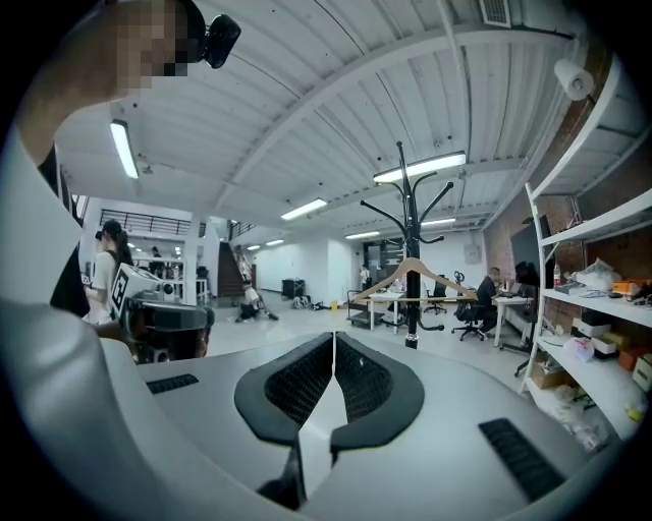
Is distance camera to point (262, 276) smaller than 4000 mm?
no
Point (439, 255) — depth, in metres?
4.708
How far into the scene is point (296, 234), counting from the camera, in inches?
211.9
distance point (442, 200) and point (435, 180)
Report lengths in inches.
56.6
